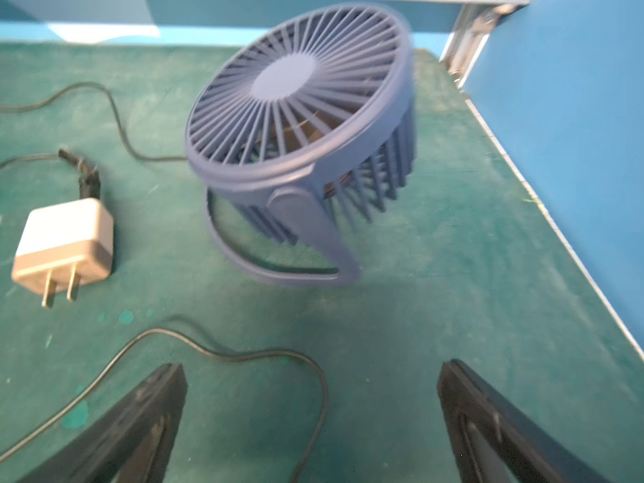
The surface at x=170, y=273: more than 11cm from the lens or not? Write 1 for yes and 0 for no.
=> 1
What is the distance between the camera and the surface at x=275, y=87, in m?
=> 0.134m.
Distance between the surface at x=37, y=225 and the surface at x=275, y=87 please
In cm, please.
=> 17.2cm.
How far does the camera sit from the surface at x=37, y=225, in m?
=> 0.159m.
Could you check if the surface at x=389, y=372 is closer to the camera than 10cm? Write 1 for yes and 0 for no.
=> 0
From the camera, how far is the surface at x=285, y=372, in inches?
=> 6.3in.
